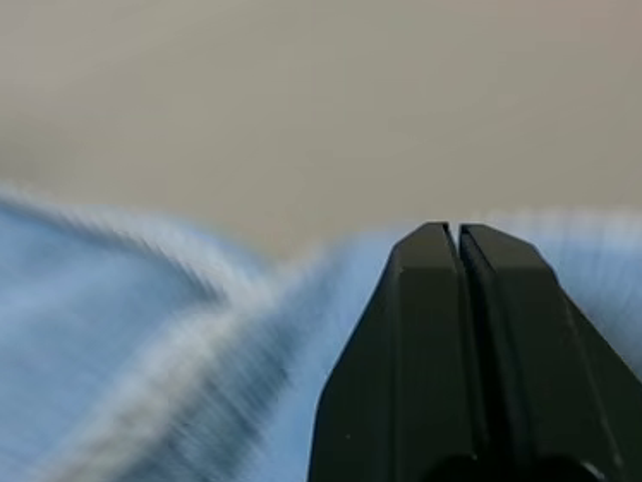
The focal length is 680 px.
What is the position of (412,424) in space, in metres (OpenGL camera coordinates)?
(0.008, -0.016, -0.060)

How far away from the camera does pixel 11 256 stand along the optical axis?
227mm

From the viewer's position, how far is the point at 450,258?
8.0cm

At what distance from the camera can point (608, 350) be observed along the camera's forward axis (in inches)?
2.72

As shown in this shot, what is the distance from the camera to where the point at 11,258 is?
22.6cm

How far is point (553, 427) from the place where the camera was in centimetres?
5.9

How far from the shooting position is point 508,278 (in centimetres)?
7.5

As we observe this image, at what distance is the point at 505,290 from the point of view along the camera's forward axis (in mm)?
73

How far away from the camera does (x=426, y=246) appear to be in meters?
0.084

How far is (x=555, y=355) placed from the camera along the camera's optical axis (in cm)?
6.5

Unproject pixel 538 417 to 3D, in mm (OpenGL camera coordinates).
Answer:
(19, -16, -60)
